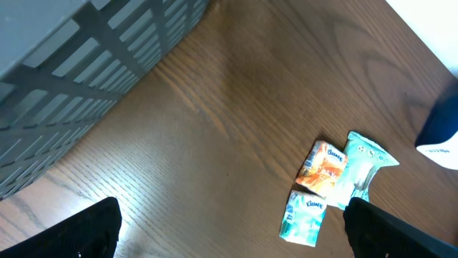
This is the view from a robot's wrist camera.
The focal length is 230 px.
From the camera's perspective on the wrist, up or down to point at the grey basket at [79, 72]?
[1] down [2] up
Answer: [2]
Relative to my fingertips, how far to the side is the grey basket at [79, 72]?
[1] right by 8.7 centimeters [2] left by 8.7 centimeters
Answer: [2]
If we only count the gripper's forward direction, how far is the grey basket at [79, 72] from the fingertips?
[1] 12.8 centimeters [2] 6.3 centimeters
Answer: [2]
